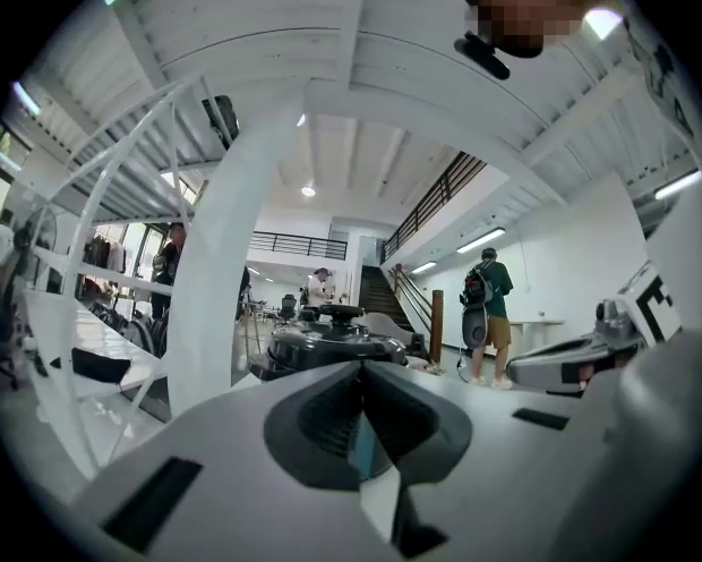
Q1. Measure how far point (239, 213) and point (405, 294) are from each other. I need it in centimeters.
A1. 405.7 cm

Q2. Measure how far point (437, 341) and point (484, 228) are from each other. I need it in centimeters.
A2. 237.0 cm

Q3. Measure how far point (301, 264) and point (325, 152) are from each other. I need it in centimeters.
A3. 420.4 cm

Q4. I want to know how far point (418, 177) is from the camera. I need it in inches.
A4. 221.5 in

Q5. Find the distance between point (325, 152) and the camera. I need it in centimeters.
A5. 526.5 cm

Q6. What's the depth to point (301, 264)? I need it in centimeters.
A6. 624.9 cm

